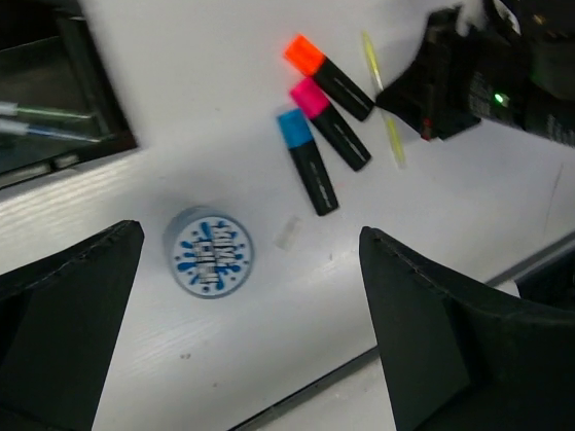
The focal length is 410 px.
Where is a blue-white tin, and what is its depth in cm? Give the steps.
Position in the image: (208, 251)
Endpoints: (209, 209), (209, 298)
Size in pixels = 298 − 209 = 89 px
True size ≈ 6.6 cm
Distance = focal length × true size / size in pixels = 410 × 6.6 / 89 = 30.4 cm
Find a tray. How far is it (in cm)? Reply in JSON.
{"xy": [29, 61], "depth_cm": 31.7}
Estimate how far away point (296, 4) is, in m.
0.39
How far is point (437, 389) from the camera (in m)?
0.08
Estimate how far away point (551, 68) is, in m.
0.21
